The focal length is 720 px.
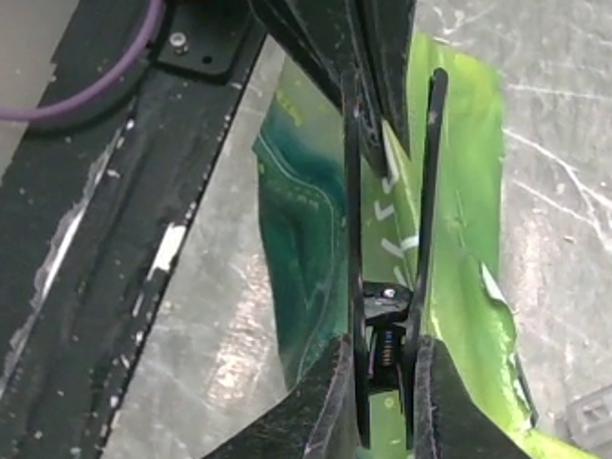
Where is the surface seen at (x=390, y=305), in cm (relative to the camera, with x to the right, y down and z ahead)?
(1.7, 1.5, 14.3)

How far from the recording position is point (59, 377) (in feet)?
1.38

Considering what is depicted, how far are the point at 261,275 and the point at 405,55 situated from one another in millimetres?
232

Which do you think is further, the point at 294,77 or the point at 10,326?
the point at 10,326

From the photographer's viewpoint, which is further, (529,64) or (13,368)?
(529,64)

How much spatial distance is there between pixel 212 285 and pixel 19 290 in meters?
0.11

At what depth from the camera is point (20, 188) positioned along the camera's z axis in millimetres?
465

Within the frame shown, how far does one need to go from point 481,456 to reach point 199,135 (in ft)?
1.35

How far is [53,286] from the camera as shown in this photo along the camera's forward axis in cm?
43.9

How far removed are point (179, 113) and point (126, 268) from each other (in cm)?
10.9

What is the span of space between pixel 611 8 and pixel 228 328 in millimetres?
352

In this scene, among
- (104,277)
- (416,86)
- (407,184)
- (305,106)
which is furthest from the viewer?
(104,277)

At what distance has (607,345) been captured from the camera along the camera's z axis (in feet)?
1.33

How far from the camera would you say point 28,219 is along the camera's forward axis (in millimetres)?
457

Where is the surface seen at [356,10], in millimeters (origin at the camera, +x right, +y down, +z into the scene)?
(15, -65, 215)

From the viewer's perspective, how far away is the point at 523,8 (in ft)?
1.66

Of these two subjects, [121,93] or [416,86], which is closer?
[416,86]

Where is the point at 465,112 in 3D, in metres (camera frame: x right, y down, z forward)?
(0.070, -0.051, 0.311)

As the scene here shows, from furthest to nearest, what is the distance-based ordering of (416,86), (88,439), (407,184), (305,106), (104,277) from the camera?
(104,277) > (88,439) > (305,106) > (416,86) > (407,184)

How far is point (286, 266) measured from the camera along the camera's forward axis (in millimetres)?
362

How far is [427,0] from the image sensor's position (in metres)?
0.51

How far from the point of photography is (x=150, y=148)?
1.556 ft

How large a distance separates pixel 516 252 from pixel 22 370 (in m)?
0.29
